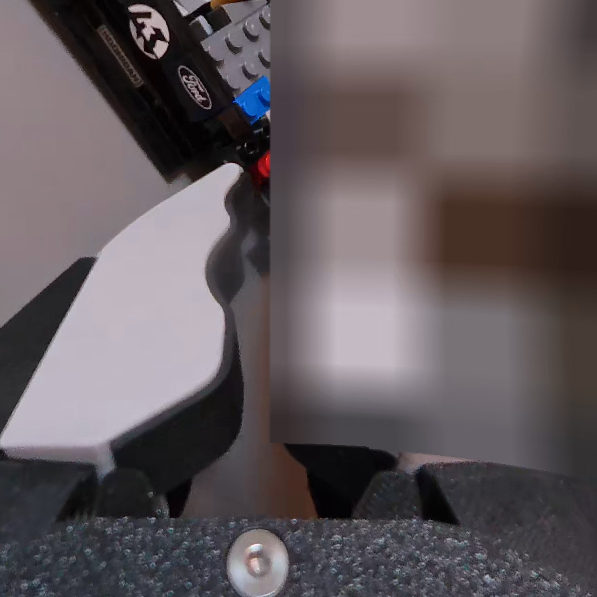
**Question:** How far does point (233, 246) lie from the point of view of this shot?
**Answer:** 10.0cm

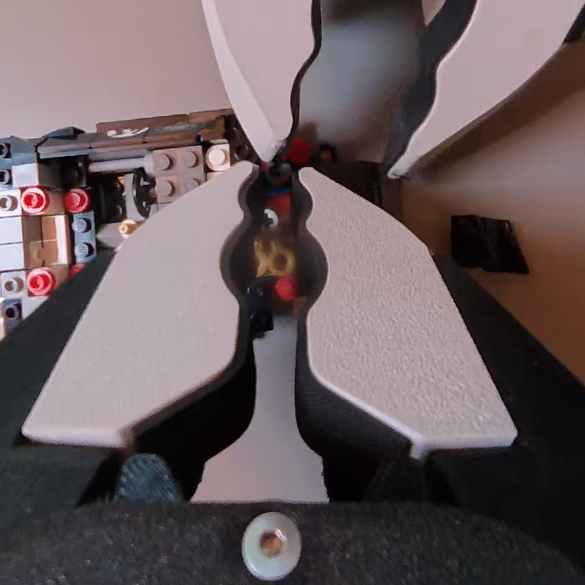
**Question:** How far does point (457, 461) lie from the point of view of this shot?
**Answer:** 6.6cm

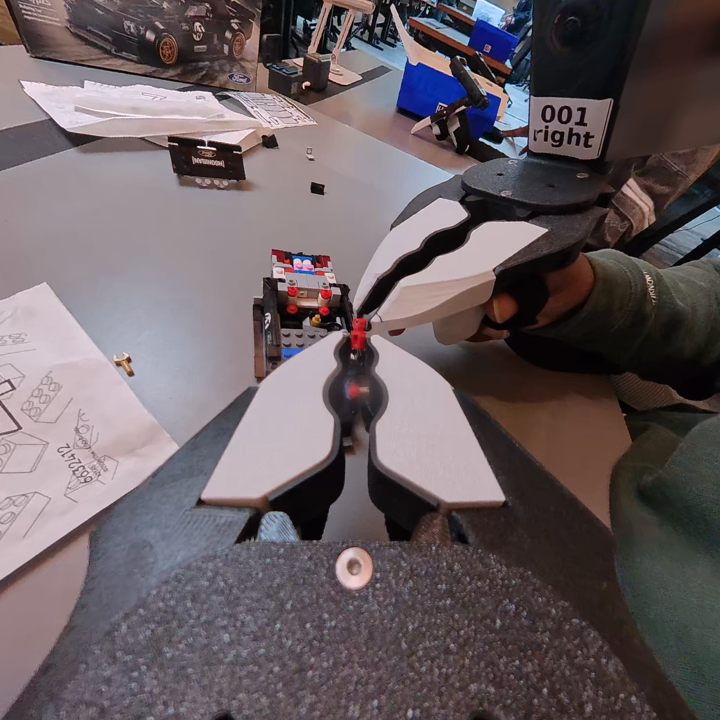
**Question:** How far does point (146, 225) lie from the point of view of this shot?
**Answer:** 24.5cm

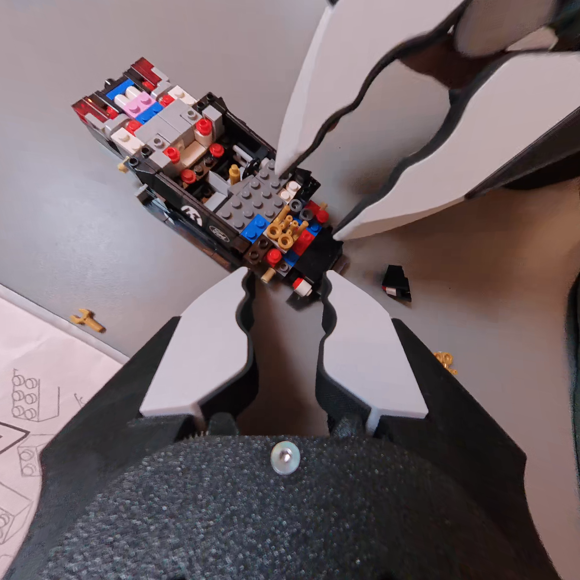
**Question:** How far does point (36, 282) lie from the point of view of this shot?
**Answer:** 12.1cm

